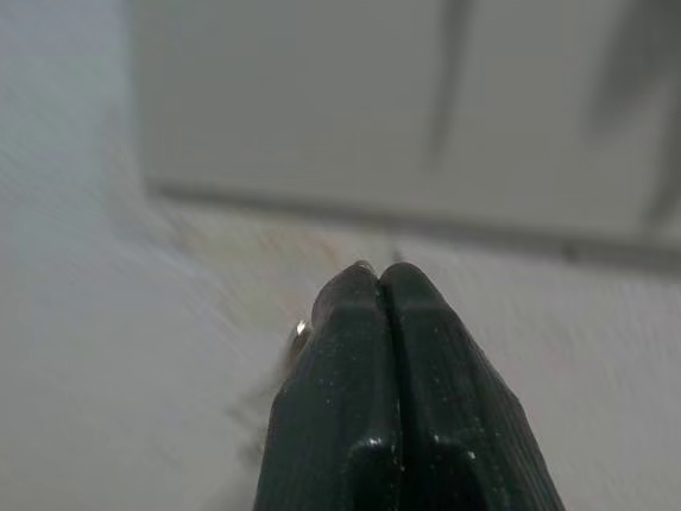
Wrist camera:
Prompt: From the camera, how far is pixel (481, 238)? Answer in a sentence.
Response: From the viewpoint of this photo, pixel (481, 238) is 14.8 cm away.

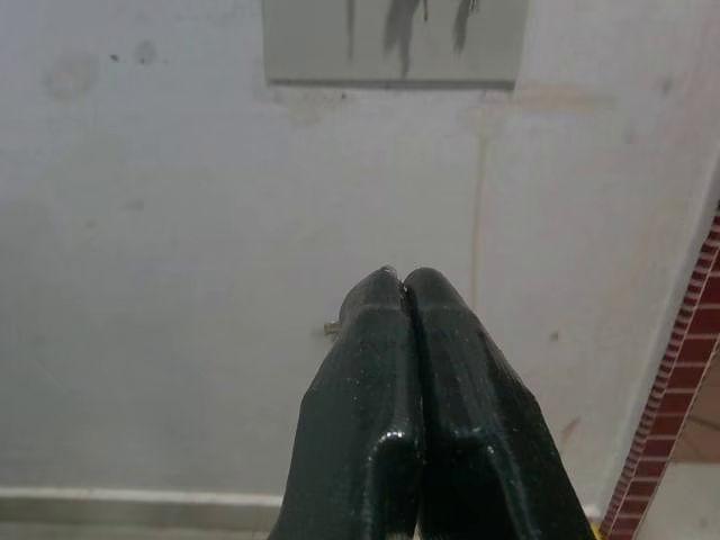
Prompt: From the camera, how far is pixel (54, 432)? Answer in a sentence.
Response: From the viewpoint of this photo, pixel (54, 432) is 85.8 cm away.

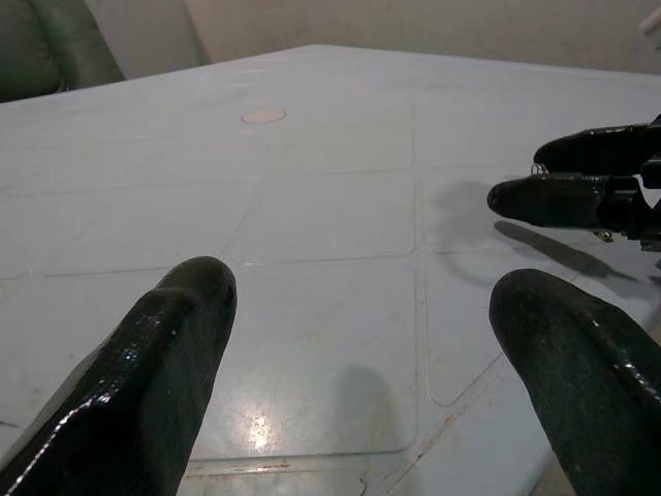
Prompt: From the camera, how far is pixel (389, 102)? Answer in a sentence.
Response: From the viewpoint of this photo, pixel (389, 102) is 47.1 cm away.

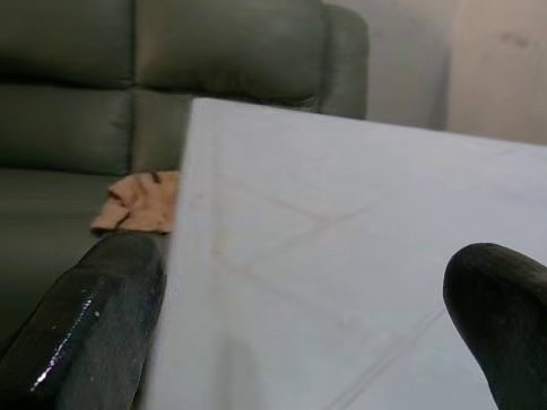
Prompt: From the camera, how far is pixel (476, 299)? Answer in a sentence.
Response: From the viewpoint of this photo, pixel (476, 299) is 9.2 cm away.

